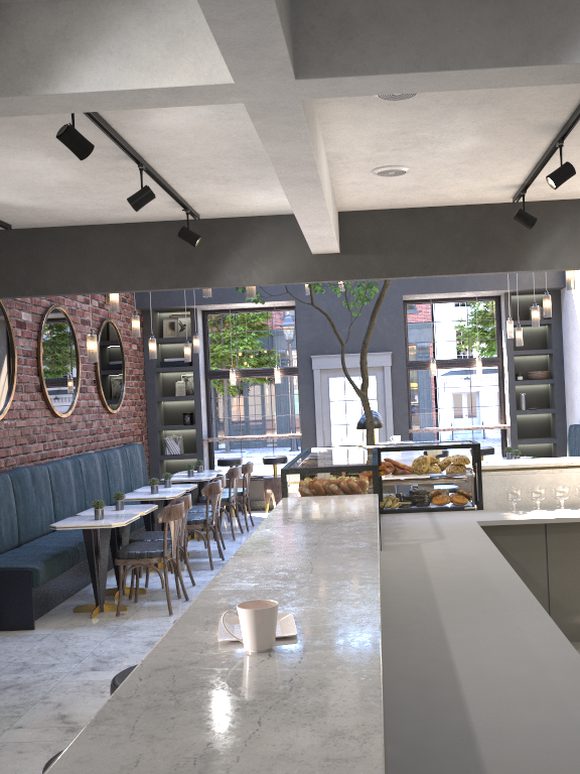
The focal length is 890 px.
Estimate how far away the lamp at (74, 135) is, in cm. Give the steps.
Edges: (62, 125), (91, 153)
Actual size ~ 16.7 cm
Apparent size = sqrt((91 - 62)**2 + (153 - 125)**2) = 40 px
Depth = focal length * actual size / apparent size = 890 * 16.7 / 40 = 371.6 cm
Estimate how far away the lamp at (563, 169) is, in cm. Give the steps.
Edges: (562, 143), (545, 180)
Actual size ~ 21.5 cm
Apparent size = sqrt((562 - 545)**2 + (180 - 143)**2) = 41 px
Depth = focal length * actual size / apparent size = 890 * 21.5 / 41 = 466.7 cm
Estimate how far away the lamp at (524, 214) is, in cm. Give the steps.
Edges: (521, 196), (534, 225)
Actual size ~ 21.2 cm
Apparent size = sqrt((534 - 521)**2 + (225 - 196)**2) = 32 px
Depth = focal length * actual size / apparent size = 890 * 21.2 / 32 = 589.6 cm
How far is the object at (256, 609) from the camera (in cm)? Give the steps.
Edges: (218, 625), (296, 625)
Actual size ~ 17.5 cm
Apparent size = 296 - 218 = 78 px
Depth = focal length * actual size / apparent size = 890 * 17.5 / 78 = 199.7 cm
